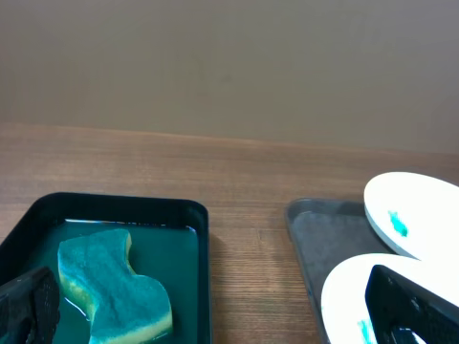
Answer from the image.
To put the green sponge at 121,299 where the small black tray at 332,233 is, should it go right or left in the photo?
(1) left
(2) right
(2)
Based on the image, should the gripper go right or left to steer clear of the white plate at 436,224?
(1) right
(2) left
(2)
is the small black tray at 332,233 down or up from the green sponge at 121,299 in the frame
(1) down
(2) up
(2)
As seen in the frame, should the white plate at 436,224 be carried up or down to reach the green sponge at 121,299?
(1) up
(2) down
(2)
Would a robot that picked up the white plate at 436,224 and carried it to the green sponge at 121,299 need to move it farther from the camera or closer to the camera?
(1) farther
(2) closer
(2)
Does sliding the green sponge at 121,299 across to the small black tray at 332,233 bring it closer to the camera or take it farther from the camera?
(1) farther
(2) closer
(1)
